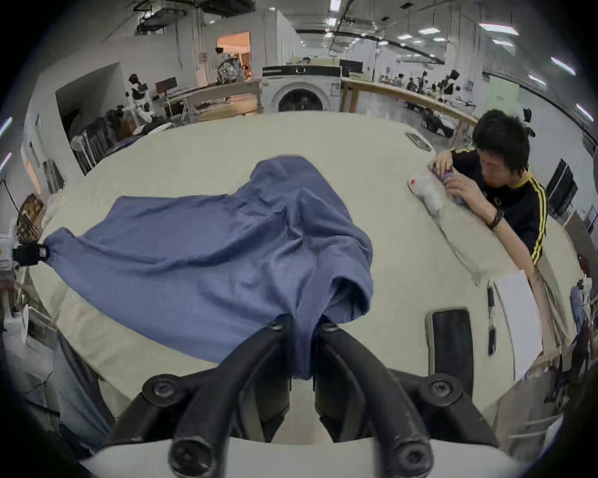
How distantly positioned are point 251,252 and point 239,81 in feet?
5.632

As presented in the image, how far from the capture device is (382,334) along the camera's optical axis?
19.5cm

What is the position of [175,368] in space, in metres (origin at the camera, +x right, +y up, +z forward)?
(-0.161, -0.169, 0.164)

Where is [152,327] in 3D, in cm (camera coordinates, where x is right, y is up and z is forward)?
(-20.1, -12.1, 17.9)

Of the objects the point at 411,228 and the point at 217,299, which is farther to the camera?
the point at 411,228

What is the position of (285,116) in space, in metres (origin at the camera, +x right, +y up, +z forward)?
(-0.068, 0.584, 0.753)

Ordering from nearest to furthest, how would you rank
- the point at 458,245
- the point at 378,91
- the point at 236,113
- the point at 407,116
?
the point at 458,245 < the point at 378,91 < the point at 236,113 < the point at 407,116

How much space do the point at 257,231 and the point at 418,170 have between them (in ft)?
1.630

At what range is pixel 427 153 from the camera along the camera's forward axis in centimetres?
55.0

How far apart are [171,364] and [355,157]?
0.601 m

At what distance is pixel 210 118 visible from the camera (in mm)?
1360

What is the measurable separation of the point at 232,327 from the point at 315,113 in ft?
3.155

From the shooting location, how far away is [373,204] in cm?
34.4

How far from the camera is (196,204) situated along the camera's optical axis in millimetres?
319

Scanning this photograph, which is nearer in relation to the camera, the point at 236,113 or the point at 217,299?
the point at 217,299

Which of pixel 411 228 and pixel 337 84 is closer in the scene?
pixel 411 228

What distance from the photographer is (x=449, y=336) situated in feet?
0.549

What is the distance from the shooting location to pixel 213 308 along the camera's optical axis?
0.693ft

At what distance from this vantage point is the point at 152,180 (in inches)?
17.11

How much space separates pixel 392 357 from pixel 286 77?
1560 millimetres

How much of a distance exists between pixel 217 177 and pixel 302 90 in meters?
1.196

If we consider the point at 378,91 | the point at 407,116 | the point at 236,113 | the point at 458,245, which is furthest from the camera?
the point at 407,116

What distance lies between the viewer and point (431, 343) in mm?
171
